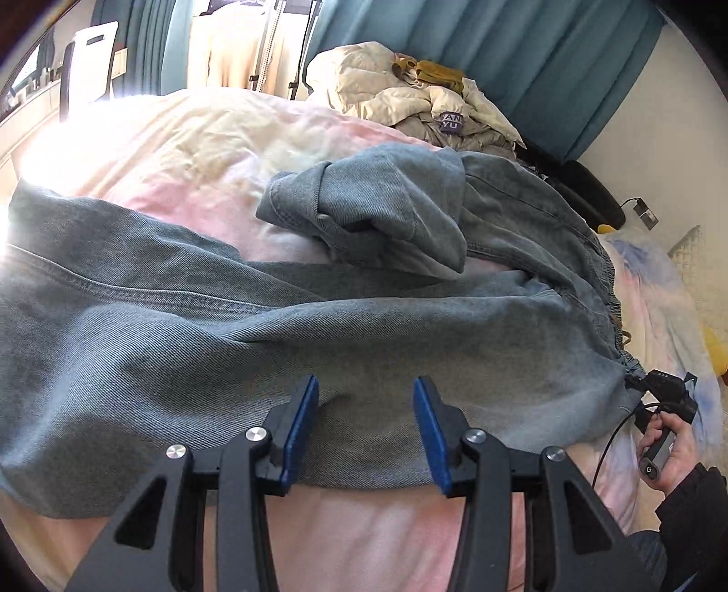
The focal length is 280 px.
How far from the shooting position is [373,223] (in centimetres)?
18.1

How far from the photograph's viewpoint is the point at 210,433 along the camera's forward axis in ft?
0.380

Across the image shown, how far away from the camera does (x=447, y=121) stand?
74.2cm

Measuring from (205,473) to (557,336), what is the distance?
34.3 cm

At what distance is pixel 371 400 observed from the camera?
0.175m

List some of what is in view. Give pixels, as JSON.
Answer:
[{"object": "yellow toy", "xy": [717, 355]}, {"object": "chair", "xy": [89, 64]}]

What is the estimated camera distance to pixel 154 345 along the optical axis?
0.358ft

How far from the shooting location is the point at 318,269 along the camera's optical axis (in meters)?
0.224

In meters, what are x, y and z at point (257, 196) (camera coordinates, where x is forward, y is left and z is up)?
(0.242, 0.103, 0.111)

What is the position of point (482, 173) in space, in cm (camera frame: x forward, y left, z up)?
(33.0, -16.5, 19.1)

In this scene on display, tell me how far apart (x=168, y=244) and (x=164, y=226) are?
0.023 m

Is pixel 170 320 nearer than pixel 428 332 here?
Yes

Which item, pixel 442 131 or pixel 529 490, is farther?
pixel 442 131

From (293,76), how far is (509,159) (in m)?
0.932

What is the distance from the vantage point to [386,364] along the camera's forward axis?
185 millimetres

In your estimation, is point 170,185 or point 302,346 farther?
point 170,185

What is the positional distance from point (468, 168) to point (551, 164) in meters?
1.598

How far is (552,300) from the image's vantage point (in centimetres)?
27.1
